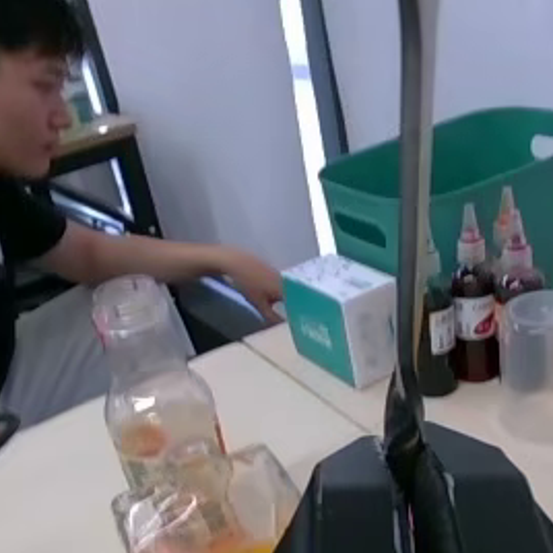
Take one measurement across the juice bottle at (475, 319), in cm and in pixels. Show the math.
Physical size ≈ 13.0 cm
Endpoints: (475, 215), (475, 380)
Size in pixels = 380 - 215 = 165 px
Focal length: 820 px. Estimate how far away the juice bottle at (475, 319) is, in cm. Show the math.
Distance from the camera = focal length · physical size / size in pixels = 820 · 13.0 / 165 = 64.6 cm
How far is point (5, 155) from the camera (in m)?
1.014
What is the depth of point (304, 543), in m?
0.070
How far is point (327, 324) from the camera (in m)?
0.682
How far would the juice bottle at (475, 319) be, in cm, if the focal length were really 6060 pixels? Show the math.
Distance from the camera = focal length · physical size / size in pixels = 6060 · 13.0 / 165 = 477.5 cm
